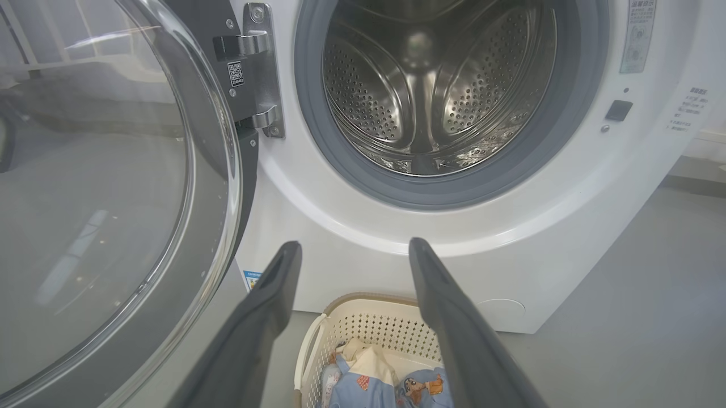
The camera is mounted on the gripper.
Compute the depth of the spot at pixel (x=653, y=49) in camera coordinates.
The spot at pixel (x=653, y=49) sits about 25.9 centimeters away.

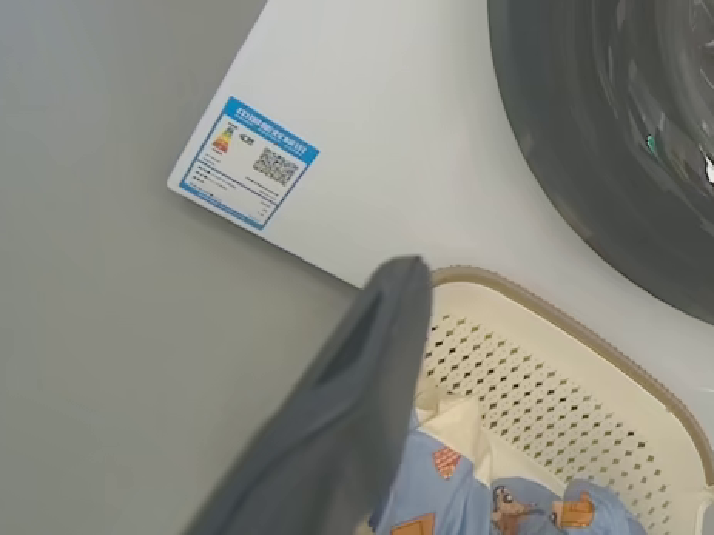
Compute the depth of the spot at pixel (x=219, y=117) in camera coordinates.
The spot at pixel (x=219, y=117) sits about 54.8 centimeters away.

